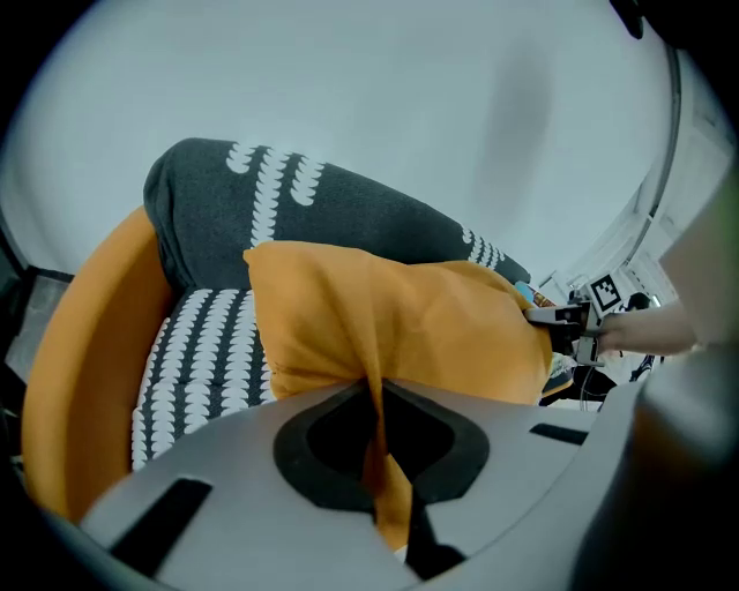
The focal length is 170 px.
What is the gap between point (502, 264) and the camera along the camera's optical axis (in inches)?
24.11

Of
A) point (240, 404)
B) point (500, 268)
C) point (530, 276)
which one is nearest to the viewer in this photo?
point (240, 404)

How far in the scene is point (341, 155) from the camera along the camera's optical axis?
30.0cm

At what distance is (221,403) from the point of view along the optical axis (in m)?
0.204

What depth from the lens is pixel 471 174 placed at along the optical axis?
0.377m

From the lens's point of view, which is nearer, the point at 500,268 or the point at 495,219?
the point at 495,219

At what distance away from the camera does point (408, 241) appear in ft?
1.369

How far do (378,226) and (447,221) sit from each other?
218 millimetres

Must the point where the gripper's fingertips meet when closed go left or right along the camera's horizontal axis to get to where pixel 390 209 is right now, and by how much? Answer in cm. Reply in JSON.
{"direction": "right", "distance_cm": 3.8}

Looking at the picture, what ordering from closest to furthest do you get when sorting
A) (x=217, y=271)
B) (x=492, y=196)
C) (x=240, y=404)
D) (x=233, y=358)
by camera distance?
1. (x=240, y=404)
2. (x=233, y=358)
3. (x=217, y=271)
4. (x=492, y=196)

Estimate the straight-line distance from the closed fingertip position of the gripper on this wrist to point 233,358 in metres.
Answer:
0.306

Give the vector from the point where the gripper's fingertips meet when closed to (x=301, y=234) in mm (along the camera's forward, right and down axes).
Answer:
(219, -147, -176)

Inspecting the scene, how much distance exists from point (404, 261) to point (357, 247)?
0.134 meters

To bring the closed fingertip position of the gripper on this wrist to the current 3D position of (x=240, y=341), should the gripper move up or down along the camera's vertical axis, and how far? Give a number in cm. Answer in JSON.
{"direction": "down", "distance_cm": 3.6}

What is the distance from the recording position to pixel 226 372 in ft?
0.789

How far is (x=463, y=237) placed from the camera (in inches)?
18.62

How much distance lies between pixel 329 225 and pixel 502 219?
0.604m

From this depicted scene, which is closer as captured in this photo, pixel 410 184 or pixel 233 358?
pixel 233 358

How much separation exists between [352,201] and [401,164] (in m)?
0.151

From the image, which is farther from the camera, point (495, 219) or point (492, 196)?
point (495, 219)

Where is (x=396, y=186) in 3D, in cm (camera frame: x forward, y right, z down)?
(37.6, 6.3, -26.2)

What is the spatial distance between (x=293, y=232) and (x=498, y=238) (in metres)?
0.708

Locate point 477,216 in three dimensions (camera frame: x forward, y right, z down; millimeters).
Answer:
(484, 346, -257)

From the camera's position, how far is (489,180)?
0.394 meters

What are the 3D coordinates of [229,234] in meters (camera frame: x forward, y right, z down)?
(0.274, -0.274, -0.118)

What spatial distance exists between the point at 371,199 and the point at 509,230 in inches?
23.35

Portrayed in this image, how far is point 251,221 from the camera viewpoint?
0.279 m
